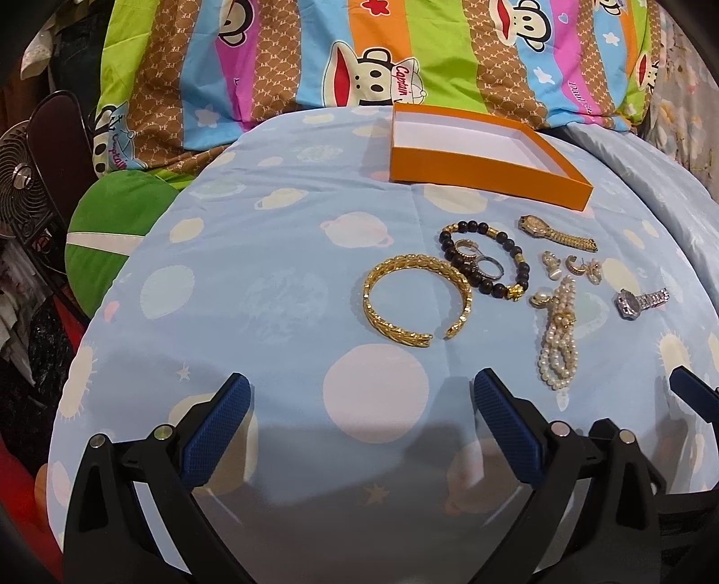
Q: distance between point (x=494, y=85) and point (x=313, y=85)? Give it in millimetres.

401 mm.

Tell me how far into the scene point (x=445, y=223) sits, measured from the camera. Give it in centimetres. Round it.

19 cm.

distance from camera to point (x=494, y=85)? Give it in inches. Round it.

17 in.

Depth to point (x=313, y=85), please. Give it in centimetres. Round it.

45 cm.

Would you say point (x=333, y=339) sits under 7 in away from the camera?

Yes.

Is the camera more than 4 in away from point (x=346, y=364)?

Yes.

